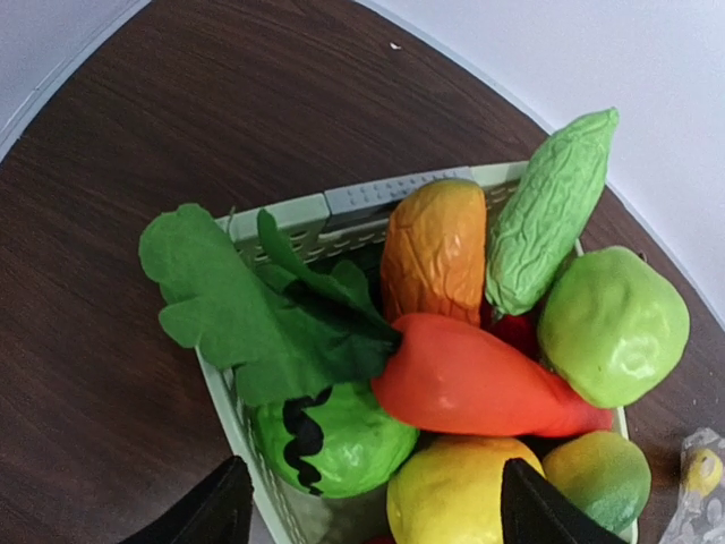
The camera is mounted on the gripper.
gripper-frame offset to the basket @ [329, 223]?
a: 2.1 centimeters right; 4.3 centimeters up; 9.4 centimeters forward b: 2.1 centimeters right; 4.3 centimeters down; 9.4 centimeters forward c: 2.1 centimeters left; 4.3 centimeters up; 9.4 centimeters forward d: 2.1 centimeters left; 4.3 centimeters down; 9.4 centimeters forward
c
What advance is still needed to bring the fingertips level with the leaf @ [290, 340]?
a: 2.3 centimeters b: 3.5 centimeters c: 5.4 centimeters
a
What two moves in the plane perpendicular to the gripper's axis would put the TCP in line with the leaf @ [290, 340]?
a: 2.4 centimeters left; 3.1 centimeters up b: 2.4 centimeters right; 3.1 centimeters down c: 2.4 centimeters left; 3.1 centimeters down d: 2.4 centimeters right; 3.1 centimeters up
a
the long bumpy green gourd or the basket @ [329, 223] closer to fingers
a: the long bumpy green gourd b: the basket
b
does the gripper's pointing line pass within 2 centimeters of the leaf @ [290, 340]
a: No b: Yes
a
